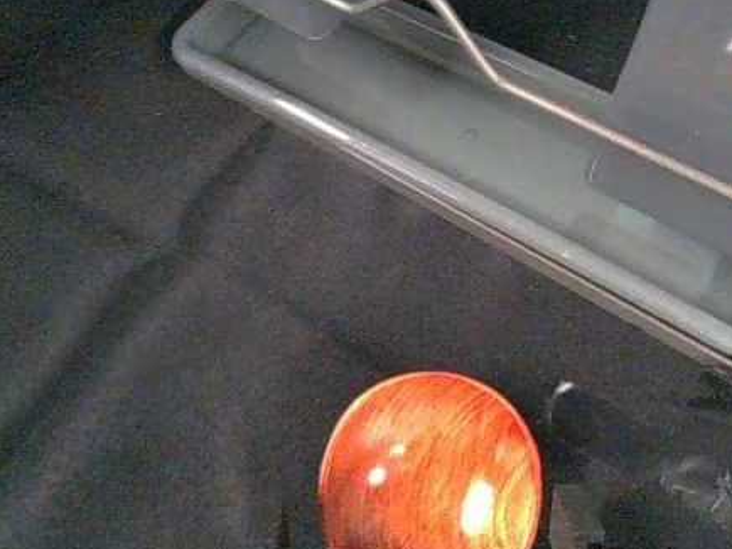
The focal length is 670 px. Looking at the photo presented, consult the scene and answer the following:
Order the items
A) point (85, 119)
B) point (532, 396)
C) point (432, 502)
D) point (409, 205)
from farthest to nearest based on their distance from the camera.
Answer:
point (85, 119) → point (409, 205) → point (532, 396) → point (432, 502)

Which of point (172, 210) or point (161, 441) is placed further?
point (172, 210)

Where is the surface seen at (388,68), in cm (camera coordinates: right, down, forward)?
(0.9, -7.9, 25.5)

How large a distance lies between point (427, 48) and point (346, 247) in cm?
8.5

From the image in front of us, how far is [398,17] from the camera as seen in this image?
0.858ft

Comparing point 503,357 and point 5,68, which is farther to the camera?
point 5,68

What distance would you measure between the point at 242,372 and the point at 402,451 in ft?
0.22

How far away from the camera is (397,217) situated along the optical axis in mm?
244

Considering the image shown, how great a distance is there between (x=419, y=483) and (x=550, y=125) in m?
0.14

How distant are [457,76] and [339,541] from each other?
0.554ft

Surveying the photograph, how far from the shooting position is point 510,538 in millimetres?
180

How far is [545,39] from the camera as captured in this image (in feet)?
0.93

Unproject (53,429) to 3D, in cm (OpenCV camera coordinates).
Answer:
(-10.6, 5.3, 22.6)

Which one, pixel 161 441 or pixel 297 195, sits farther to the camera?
pixel 297 195

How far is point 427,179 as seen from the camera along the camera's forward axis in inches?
9.23

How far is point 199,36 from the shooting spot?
0.865ft

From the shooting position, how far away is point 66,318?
24.1cm

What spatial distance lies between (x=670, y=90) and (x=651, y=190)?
0.04 m

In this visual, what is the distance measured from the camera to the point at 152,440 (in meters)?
0.22

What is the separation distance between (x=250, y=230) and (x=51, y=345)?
8.1cm

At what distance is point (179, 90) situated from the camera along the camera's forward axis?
0.900ft

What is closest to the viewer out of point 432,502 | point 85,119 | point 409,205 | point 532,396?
point 432,502

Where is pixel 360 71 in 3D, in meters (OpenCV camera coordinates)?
(-0.002, -0.078, 0.255)
